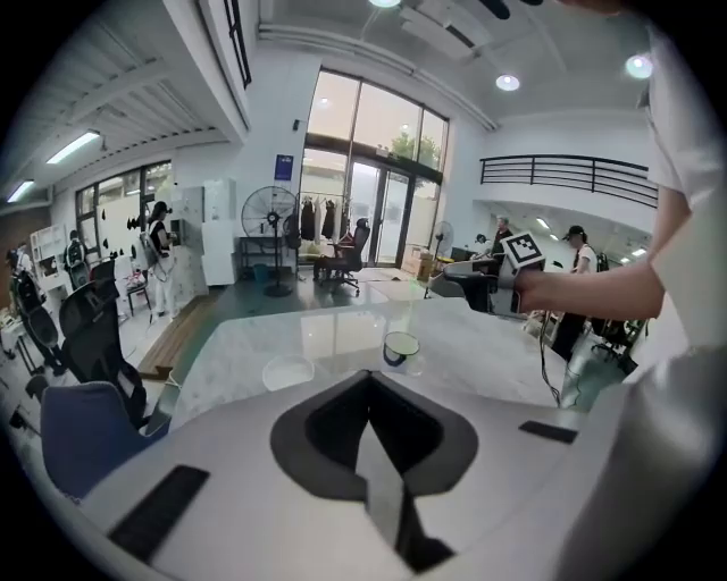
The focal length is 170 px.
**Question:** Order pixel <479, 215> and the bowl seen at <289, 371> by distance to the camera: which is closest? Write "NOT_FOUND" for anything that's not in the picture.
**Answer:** the bowl seen at <289, 371>

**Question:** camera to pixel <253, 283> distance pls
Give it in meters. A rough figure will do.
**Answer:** ~2.5 m

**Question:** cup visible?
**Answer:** yes

